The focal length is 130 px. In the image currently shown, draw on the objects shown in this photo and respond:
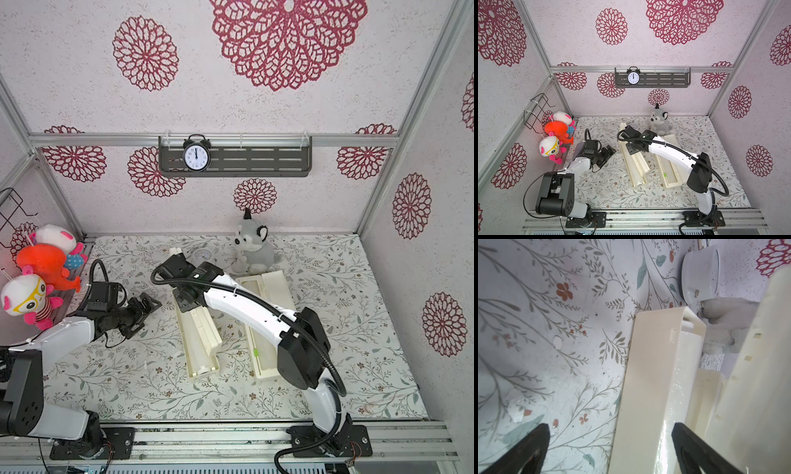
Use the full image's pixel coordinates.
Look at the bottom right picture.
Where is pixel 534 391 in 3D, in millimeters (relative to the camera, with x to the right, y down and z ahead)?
(-85, 28, 100)

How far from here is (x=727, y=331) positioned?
1.119 ft

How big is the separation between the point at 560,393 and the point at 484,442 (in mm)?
60

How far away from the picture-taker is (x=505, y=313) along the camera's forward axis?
0.08 metres

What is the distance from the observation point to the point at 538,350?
0.319 ft

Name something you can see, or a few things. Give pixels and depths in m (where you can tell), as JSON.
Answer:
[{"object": "roll", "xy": [687, 361]}, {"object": "box", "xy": [647, 381], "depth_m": 0.171}]

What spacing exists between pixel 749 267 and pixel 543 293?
588 millimetres

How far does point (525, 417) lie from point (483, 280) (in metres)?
0.10

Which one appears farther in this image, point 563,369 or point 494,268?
point 563,369

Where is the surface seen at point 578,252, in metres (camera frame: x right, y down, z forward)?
(-0.051, -0.088, 0.110)

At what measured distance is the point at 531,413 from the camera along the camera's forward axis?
100mm

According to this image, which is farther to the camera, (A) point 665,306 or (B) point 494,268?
(A) point 665,306

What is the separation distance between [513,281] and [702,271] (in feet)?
0.88

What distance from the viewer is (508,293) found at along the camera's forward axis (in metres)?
0.08

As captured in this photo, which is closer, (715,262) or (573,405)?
(573,405)

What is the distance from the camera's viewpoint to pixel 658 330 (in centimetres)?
16.5

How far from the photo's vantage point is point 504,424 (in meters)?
0.09

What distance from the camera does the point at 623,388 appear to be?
193 millimetres
